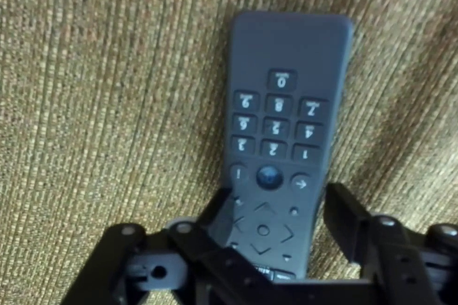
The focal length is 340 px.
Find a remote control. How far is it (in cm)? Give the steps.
Pixel: (275, 116)
Edges: (224, 137), (331, 152)
Span in pixels = sqrt((331 - 224)**2 + (152 - 137)**2) = 108 px
True span ~ 4.5 cm
Depth = focal length * true span / span in pixels = 340 * 4.5 / 108 = 14.2 cm
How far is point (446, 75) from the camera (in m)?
0.144
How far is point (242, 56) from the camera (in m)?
0.132
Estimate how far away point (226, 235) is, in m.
0.151
